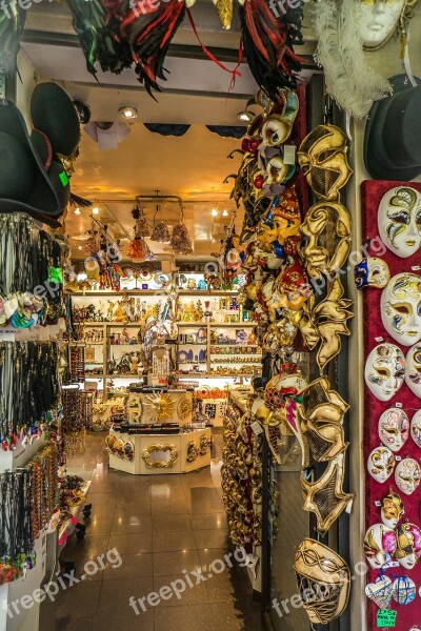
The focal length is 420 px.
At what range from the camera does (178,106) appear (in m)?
2.00

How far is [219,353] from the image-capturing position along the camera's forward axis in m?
8.29

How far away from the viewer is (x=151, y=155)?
3.44m

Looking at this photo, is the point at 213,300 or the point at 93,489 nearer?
the point at 93,489

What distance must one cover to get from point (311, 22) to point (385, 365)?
117 cm

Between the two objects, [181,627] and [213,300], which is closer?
[181,627]

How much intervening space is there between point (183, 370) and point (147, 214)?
4041 millimetres

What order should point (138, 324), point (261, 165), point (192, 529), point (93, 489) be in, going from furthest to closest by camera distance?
point (138, 324), point (93, 489), point (192, 529), point (261, 165)

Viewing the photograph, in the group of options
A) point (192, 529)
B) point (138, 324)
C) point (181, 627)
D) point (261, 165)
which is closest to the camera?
point (261, 165)

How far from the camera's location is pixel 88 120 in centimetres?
206

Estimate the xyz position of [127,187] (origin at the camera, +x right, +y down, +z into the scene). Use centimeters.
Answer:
(-82, -127, 418)

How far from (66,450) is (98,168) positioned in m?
2.38

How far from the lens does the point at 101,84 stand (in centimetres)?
175

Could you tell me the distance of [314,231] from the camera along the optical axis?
4.65 ft

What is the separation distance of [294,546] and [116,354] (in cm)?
676

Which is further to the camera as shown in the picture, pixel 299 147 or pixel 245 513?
pixel 245 513

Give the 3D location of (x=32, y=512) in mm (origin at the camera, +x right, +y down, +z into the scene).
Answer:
(-660, 730, 1560)

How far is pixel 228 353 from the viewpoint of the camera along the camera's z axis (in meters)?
8.30

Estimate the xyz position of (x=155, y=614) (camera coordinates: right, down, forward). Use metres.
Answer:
(-0.35, 1.87, 2.63)

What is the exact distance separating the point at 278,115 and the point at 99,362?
24.0 ft

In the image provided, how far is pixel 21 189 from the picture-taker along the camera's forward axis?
4.61 feet

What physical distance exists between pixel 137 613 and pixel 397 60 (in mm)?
3189

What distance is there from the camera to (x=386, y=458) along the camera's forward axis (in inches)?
52.6
